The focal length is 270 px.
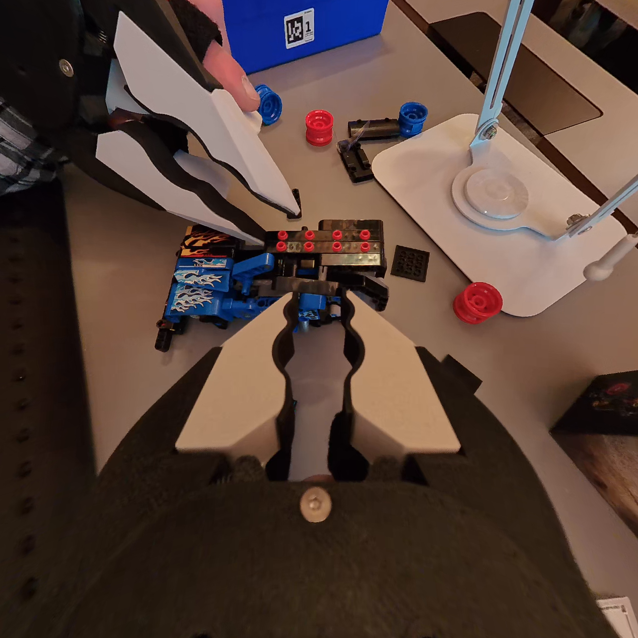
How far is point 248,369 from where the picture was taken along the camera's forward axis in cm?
8.4

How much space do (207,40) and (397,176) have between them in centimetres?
21.1

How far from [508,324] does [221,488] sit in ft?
0.84

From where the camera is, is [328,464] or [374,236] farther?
[328,464]

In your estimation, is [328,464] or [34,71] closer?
[34,71]

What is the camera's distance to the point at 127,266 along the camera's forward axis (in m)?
0.25

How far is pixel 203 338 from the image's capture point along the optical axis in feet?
0.74

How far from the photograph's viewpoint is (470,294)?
22.8 centimetres

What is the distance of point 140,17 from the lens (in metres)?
0.10

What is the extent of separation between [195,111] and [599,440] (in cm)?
28.7

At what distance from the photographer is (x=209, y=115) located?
0.12m

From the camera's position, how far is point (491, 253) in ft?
0.83

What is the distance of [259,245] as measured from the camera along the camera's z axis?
17.9 centimetres

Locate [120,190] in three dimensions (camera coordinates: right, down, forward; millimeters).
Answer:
(-112, -72, 151)

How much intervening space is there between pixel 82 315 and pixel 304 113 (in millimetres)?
323

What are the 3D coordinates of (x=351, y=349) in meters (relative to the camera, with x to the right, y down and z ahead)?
(0.013, 0.012, 0.106)

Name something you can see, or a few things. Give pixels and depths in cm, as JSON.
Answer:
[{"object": "grey table", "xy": [138, 362], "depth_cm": 21.8}]

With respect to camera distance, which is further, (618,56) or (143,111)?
(618,56)
